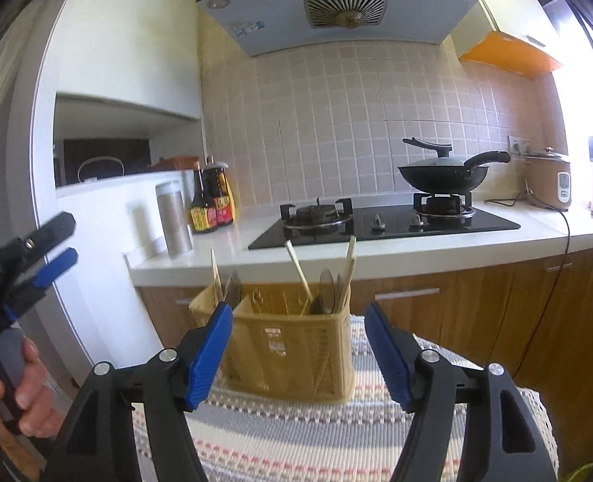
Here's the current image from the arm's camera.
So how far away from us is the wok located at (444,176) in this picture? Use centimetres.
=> around 56.6 cm
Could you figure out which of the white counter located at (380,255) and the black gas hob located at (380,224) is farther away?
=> the black gas hob
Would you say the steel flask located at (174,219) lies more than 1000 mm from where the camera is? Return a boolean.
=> false
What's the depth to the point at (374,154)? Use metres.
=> around 0.932 m
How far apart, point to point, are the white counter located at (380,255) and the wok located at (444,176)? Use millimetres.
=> around 347 mm
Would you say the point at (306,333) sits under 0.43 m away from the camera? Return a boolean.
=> true
